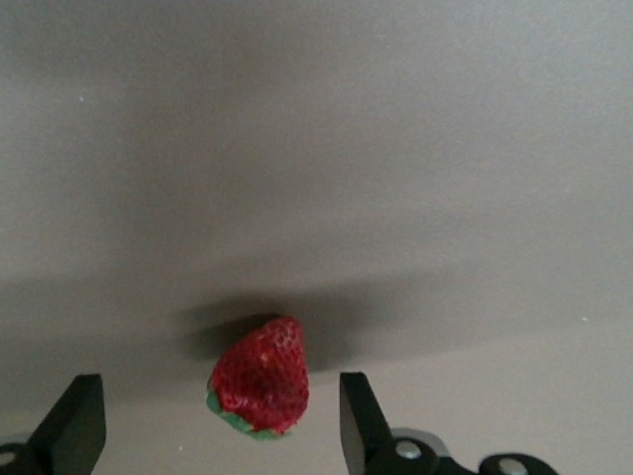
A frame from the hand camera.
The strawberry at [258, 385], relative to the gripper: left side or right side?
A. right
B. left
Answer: A
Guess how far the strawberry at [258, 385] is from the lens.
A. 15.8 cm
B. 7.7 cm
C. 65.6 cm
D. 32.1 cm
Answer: A
